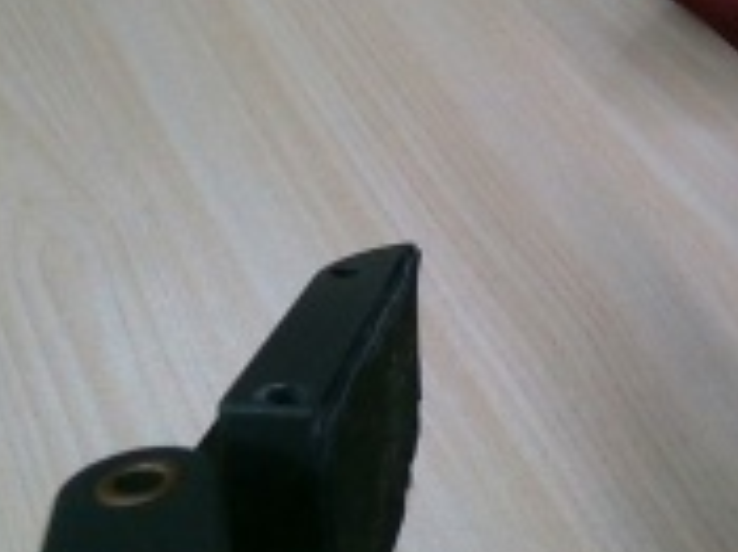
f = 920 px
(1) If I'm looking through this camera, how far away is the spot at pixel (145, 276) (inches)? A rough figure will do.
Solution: 8
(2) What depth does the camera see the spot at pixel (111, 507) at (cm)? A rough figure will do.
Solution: 7
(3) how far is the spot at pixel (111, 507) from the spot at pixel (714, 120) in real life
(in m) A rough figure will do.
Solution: 0.14
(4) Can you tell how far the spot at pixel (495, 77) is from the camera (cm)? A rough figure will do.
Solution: 20
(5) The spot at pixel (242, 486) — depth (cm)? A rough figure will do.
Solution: 7
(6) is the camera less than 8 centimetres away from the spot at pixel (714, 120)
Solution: No
